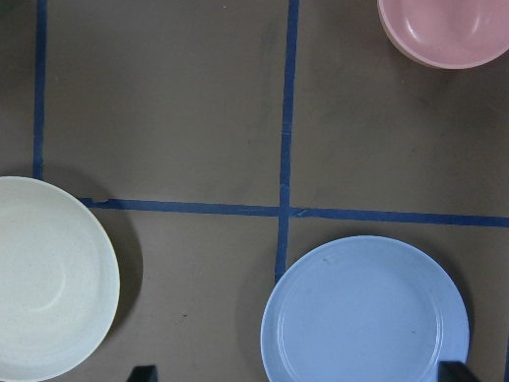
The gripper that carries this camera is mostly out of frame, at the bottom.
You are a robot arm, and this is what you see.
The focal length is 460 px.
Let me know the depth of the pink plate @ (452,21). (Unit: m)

0.437m

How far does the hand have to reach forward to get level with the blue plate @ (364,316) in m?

0.294m

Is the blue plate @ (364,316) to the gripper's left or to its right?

right

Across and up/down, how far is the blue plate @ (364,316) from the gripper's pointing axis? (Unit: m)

right by 0.092m and down by 0.084m

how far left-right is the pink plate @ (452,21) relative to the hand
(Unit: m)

right by 0.170m

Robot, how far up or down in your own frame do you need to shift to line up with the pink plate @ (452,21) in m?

up by 0.205m

